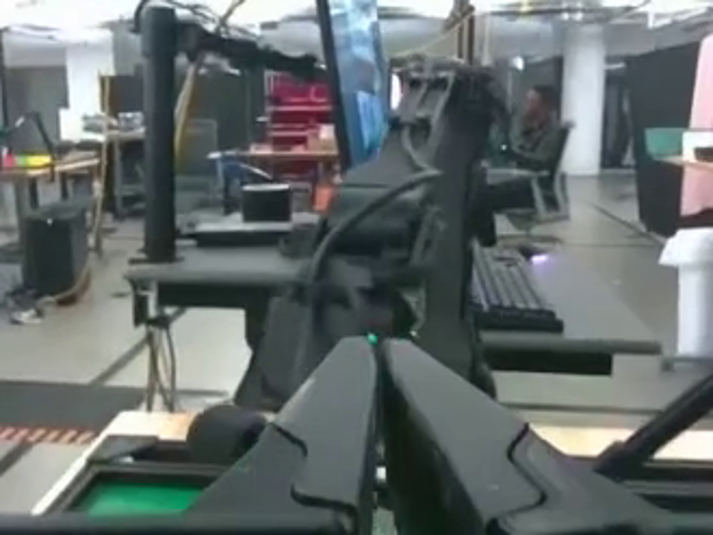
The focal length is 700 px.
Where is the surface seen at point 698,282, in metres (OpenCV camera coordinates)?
(1.538, 0.066, 3.257)

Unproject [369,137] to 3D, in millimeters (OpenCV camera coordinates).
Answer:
(19, -208, 1119)

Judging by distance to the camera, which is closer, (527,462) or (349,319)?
(527,462)

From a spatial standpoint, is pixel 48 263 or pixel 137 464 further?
pixel 48 263

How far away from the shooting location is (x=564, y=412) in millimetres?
2860

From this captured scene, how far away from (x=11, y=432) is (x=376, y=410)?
9.623 ft

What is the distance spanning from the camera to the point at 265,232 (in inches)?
47.60

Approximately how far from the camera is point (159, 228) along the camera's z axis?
1096 mm

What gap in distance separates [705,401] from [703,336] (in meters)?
2.936

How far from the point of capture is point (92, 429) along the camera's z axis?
8.726 feet

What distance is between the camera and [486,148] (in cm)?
63.1

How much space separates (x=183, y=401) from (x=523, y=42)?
12.529 ft

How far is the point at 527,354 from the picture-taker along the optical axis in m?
0.992

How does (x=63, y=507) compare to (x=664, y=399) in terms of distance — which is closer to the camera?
(x=63, y=507)

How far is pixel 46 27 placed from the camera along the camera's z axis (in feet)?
16.285

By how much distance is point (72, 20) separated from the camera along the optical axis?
495.9 centimetres

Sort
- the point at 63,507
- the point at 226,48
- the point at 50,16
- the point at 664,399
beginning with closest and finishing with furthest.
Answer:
the point at 63,507, the point at 226,48, the point at 664,399, the point at 50,16

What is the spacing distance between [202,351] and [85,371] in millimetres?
568

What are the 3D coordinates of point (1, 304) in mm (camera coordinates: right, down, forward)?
(-2133, 221, 4081)

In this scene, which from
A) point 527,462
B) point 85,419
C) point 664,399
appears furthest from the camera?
point 664,399

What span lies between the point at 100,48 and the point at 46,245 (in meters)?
1.824

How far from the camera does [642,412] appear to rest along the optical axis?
9.394 feet

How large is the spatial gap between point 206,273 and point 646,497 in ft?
2.135
